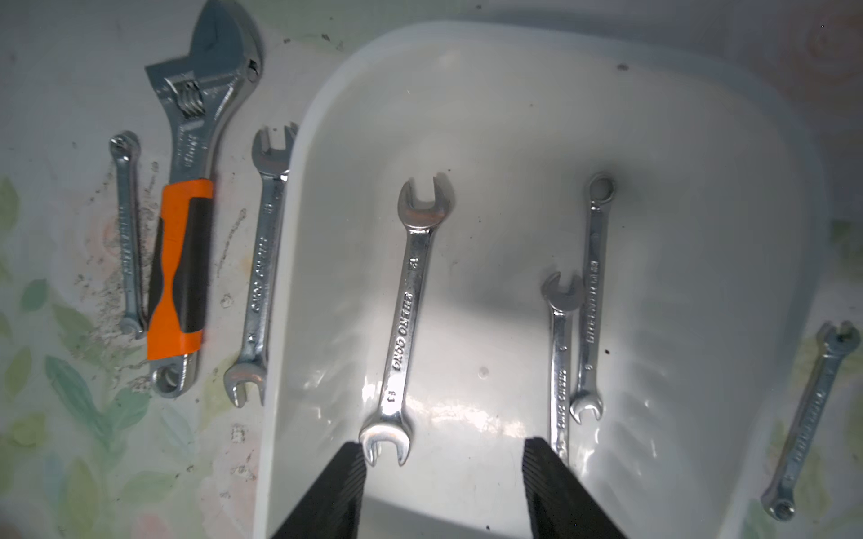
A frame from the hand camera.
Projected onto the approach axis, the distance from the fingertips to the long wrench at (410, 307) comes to 3 inches.
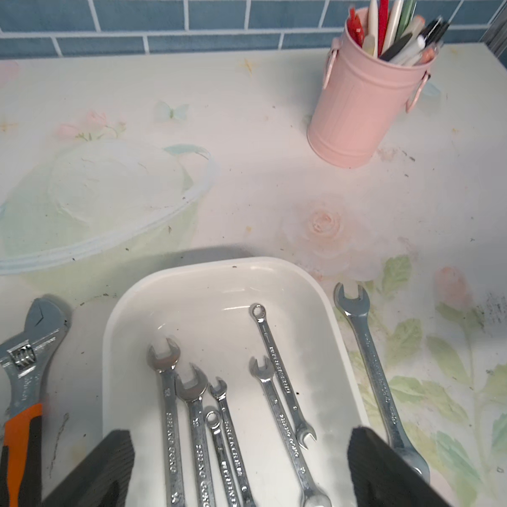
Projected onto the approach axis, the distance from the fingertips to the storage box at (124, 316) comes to 4 inches.
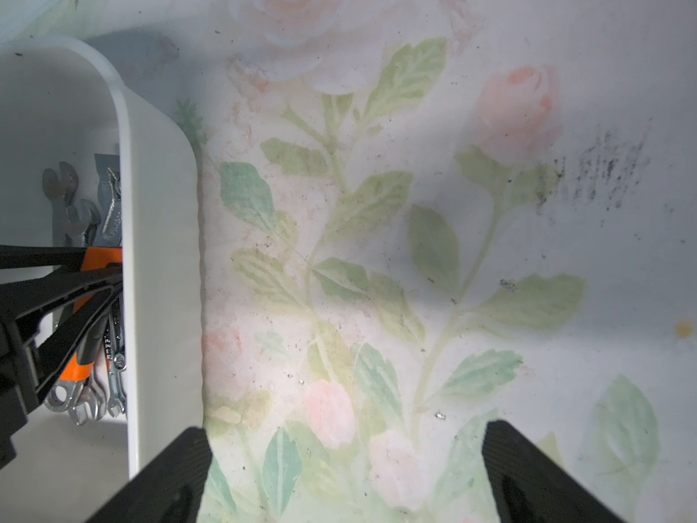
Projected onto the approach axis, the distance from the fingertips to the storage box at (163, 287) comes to 3 inches.
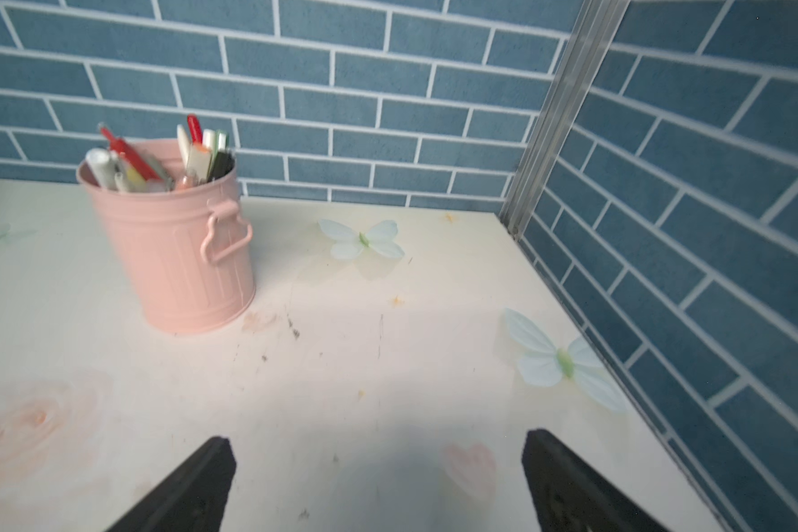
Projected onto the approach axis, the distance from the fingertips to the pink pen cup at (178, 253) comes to 5 inches.
